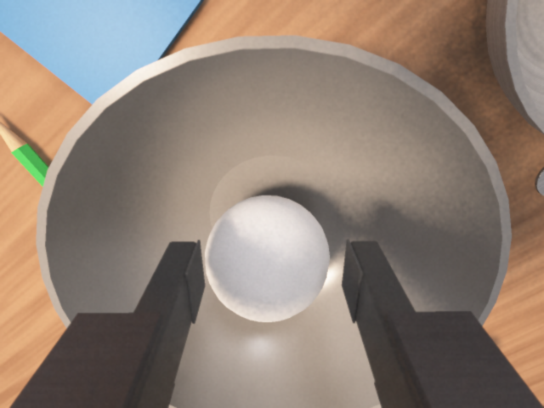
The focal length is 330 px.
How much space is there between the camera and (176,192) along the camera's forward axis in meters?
0.161

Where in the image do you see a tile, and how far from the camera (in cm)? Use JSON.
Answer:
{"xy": [95, 36], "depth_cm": 13.7}

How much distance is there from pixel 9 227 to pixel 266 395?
16.7cm

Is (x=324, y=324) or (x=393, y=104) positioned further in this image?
(x=324, y=324)

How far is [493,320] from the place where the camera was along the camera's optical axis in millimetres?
210

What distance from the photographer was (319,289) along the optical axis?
137 millimetres

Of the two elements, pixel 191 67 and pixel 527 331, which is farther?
pixel 527 331

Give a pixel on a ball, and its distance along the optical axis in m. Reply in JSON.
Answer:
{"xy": [267, 258], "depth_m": 0.123}

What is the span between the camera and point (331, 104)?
129 millimetres

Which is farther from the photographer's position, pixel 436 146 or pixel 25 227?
pixel 25 227

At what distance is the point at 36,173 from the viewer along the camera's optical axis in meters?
0.160

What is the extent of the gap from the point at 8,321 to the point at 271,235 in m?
0.203

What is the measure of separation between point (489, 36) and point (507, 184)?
0.292 ft

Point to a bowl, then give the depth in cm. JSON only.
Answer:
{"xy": [297, 148], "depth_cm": 15.7}

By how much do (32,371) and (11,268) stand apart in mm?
91

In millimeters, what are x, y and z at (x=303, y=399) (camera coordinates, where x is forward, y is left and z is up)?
(163, -15, -97)

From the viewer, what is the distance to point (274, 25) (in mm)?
140

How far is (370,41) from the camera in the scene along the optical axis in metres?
0.142

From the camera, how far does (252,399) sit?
163 millimetres

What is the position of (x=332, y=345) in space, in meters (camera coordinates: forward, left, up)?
(0.174, -0.032, -0.076)
